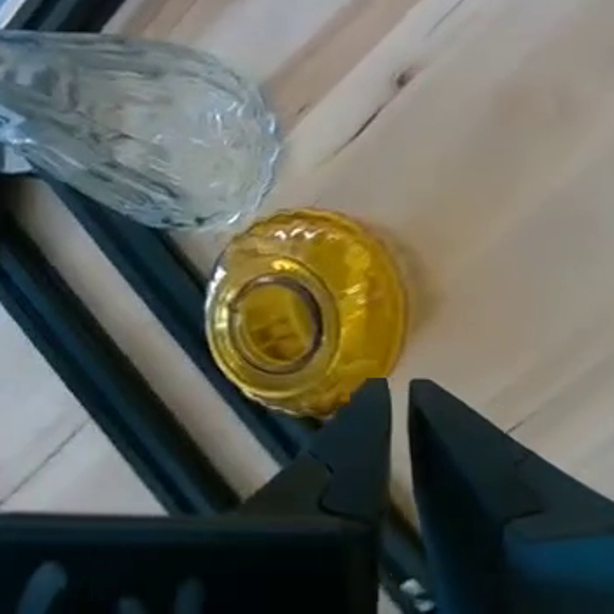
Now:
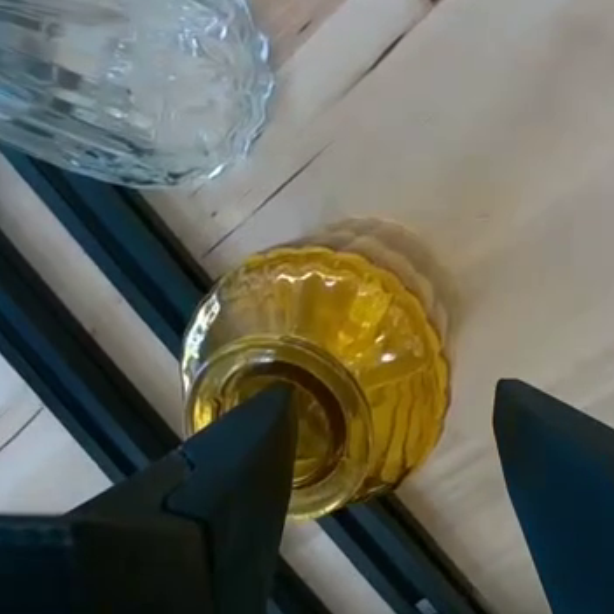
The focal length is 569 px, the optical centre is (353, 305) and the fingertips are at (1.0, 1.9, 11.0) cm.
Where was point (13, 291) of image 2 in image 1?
[67, 319]
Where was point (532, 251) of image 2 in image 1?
[486, 267]
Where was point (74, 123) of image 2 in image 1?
[129, 173]
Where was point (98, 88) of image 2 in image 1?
[148, 150]
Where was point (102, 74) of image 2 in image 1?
[151, 140]
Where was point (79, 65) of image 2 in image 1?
[136, 134]
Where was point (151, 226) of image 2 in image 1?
[182, 264]
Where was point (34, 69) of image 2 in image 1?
[105, 136]
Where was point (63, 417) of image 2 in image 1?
[104, 424]
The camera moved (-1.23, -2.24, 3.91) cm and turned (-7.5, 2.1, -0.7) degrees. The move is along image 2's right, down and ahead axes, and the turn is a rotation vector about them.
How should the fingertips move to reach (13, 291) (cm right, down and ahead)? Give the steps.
Match in image 1: (67, 319)
Lens distortion: small
Without the rotation = (67, 319) rotated by (7.5, -2.1, 0.7) degrees = (39, 240)
Disparity in y = 240 - 291 = -51 px
Pixels from centre = 240 - 305 = -65 px
Depth = (focal length · move down - pixels from centre · move ahead) / disparity = (569 · (-2.24) - (-65) · 3.91) / (-51) = (-1274.56 - (-254.15)) / (-51) = -1020.41 / (-51) = 20.0 cm
Right of the camera = (x - centre x) · depth / focal length = (13 - 353) · 20.0 / 569 = -12.0 cm
Down from the camera = (y - centre y) · depth / focal length = (291 - 305) · 20.0 / 569 = -0.5 cm
From the fingertips = (right, down, depth) - fingertips = (-12.0, -0.5, 20.0) - (1.0, 1.9, 11.0) = (-13.0, -2.4, 9.0) cm
Between the fingers? no
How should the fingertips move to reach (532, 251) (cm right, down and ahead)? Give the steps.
Match in image 1: (486, 267)
Lens distortion: small
Without the rotation = (486, 267) rotated by (7.5, -2.1, 0.7) degrees = (467, 193)
Disparity in x = 467 - 532 = -65 px
Pixels from centre = 467 - 353 = 114 px
Depth = (focal length · move right - pixels from centre · move ahead) / disparity = (569 · (-1.23) - 114 · 3.91) / (-65) = (-699.87 - 445.74) / (-65) = -1145.61 / (-65) = 17.6 cm
Right of the camera = (x - centre x) · depth / focal length = (532 - 353) · 17.6 / 569 = 5.5 cm
Down from the camera = (y - centre y) · depth / focal length = (251 - 305) · 17.6 / 569 = -1.7 cm
From the fingertips = (right, down, depth) - fingertips = (5.5, -1.7, 17.6) - (1.0, 1.9, 11.0) = (4.5, -3.6, 6.6) cm
Between the fingers? no
